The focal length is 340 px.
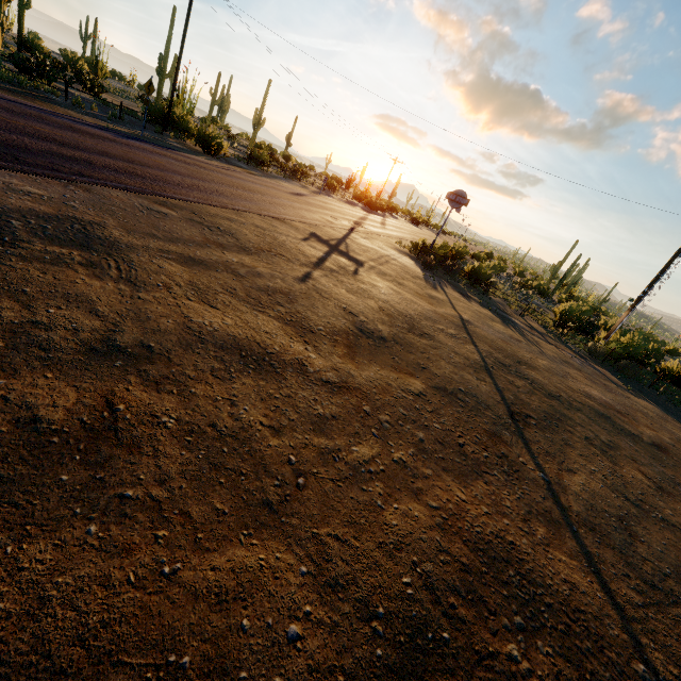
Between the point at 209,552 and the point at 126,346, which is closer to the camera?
the point at 209,552

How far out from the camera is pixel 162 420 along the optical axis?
10.5 ft

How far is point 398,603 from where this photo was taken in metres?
2.79

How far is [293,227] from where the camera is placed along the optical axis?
1336cm

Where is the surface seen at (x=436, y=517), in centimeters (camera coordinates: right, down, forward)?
(108, 198, 380)

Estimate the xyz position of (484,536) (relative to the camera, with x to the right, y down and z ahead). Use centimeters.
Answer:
(163, 222, 385)

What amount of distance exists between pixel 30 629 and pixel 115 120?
2252cm

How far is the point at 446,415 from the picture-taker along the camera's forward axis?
5.96m

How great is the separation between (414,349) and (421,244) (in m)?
17.6

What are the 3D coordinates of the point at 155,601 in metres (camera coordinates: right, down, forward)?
(-1.15, 1.62, 2.11)

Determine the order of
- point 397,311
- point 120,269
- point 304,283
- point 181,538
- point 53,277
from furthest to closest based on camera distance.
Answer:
point 397,311
point 304,283
point 120,269
point 53,277
point 181,538

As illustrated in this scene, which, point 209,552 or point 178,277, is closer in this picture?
point 209,552

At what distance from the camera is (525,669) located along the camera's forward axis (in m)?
2.81

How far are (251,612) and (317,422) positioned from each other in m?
2.17

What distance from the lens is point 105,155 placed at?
10.0 meters

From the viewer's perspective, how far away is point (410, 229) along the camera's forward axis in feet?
156

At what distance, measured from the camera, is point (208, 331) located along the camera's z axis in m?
4.66

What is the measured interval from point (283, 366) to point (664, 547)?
659cm

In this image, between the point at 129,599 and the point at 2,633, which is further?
the point at 129,599

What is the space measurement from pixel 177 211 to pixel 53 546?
8315 mm

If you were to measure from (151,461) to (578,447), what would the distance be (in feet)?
26.4

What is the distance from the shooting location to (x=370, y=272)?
489 inches

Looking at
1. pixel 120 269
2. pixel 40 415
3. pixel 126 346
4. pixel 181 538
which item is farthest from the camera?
pixel 120 269
